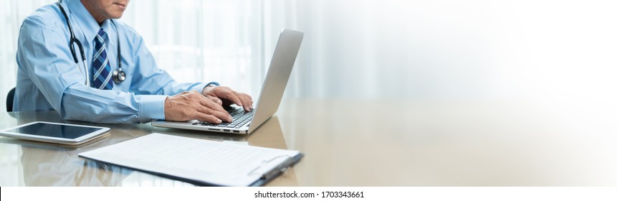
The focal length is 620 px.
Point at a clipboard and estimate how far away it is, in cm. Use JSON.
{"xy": [197, 176], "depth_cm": 89.5}
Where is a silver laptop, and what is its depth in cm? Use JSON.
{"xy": [265, 96], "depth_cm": 124.4}
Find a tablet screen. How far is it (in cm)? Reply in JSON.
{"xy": [54, 131], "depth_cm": 116.5}
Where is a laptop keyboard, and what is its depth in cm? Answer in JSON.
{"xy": [236, 117], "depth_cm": 137.3}
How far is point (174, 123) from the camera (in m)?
1.255
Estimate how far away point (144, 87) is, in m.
1.823
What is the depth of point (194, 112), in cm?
126.1
